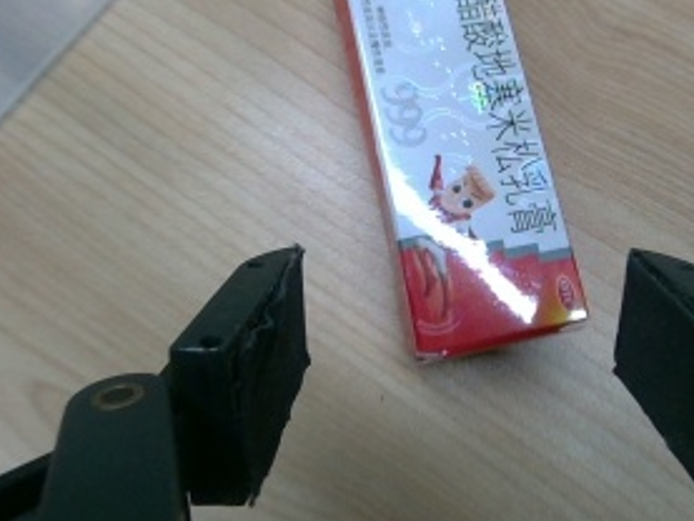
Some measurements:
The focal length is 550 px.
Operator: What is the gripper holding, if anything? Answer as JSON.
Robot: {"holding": null}
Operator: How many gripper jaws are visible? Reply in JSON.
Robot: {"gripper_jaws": 2}
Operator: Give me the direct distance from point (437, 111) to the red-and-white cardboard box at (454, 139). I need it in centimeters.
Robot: 0.8
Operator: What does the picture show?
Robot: A shiny red and silver-white box with Chinese writing and a cartoon character lies on a light wood-grain surface, with two black gripper jaws open in front of it.
